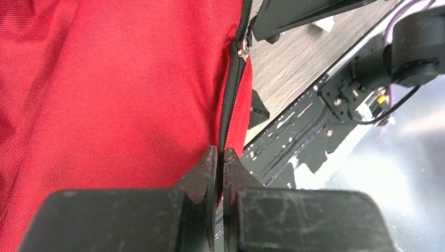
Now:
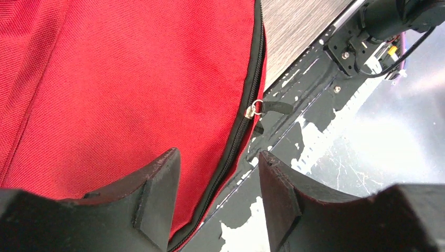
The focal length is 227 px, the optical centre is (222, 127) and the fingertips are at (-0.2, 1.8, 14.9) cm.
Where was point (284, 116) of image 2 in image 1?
[277, 156]
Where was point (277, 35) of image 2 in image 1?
[274, 80]
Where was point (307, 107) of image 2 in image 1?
[300, 149]
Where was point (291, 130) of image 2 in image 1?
[284, 170]
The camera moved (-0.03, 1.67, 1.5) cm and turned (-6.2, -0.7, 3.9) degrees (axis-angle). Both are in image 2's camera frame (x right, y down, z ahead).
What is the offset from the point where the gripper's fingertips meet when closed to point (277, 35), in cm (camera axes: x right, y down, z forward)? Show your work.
In image 1: (274, 80)
Lens distortion: small
Without the rotation = (274, 80) rotated by (6.2, 0.7, -3.9) degrees = (274, 50)
Parallax in y = 50 - 35 = 15 px
Pixels from centre = 50 - 127 = -77 px
Depth = (focal length · move down - pixels from centre · move ahead) / parallax = (227 · 1.67 - (-77) · 1.5) / 15 = (379.09 - (-115.5)) / 15 = 494.59 / 15 = 33.0 cm
Right of the camera ≈ 8.1 cm
Down from the camera ≈ -13.5 cm
From the fingertips = (right, down, depth) - fingertips = (8.1, -13.5, 33.0) - (-0.2, 1.8, 14.9) = (8.3, -15.3, 18.1) cm
Between the fingers? no
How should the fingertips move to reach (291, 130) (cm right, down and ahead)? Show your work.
In image 1: (284, 170)
Lens distortion: small
Without the rotation = (284, 170) rotated by (6.2, 0.7, -3.9) degrees = (288, 141)
Parallax in y = 141 - 130 = 11 px
Pixels from centre = 141 - 127 = 14 px
Depth = (focal length · move down - pixels from centre · move ahead) / parallax = (227 · 1.67 - 14 · 1.5) / 11 = (379.09 - 21) / 11 = 358.09 / 11 = 32.6 cm
Right of the camera = (x - centre x) · depth / focal length = (291 - 222) · 32.6 / 227 = 9.9 cm
Down from the camera = (y - centre y) · depth / focal length = (130 - 127) · 32.6 / 227 = 0.4 cm
From the fingertips = (right, down, depth) - fingertips = (9.9, 0.4, 32.6) - (-0.2, 1.8, 14.9) = (10.1, -1.4, 17.7) cm
Between the fingers? no
